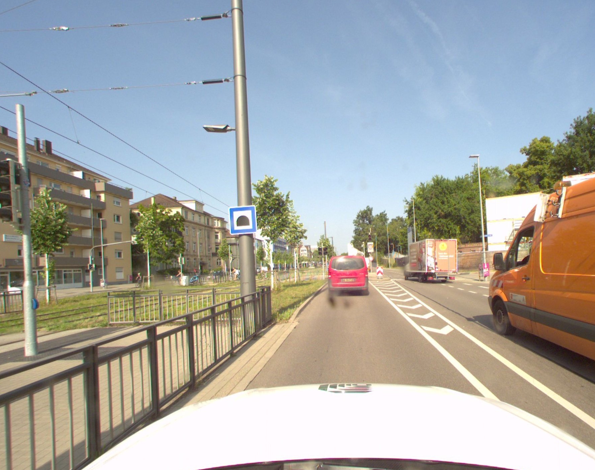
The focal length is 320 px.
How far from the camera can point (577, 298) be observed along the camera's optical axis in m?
3.61

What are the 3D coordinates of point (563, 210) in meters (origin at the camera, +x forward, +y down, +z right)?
(3.98, -0.34, 3.61)

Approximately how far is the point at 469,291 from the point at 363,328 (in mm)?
9493

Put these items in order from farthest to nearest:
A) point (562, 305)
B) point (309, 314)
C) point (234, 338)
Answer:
1. point (309, 314)
2. point (234, 338)
3. point (562, 305)

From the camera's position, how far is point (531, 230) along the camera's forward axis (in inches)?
206

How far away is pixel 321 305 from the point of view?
38.3ft

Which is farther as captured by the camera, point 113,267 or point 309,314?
point 113,267

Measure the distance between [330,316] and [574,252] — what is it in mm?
6201

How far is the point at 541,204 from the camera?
14.8ft

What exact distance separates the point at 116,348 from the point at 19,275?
4692 cm

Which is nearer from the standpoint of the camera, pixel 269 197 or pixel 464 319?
pixel 464 319

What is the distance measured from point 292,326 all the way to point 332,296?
6782 mm

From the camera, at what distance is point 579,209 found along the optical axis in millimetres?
3775

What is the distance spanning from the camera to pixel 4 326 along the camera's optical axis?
11826 millimetres

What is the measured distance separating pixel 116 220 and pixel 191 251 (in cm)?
2595

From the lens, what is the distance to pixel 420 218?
5608 centimetres

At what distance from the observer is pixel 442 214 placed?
2092 inches

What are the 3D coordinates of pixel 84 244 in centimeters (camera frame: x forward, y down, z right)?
(4849, 148, -2839)

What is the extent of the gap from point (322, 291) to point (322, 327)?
9792mm

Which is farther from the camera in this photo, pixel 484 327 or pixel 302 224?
pixel 302 224

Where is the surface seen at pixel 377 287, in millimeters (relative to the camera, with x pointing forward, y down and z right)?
(18229, 3029, 4721)

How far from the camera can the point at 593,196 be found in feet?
11.7

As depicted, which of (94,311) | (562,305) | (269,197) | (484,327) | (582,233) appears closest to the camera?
(582,233)
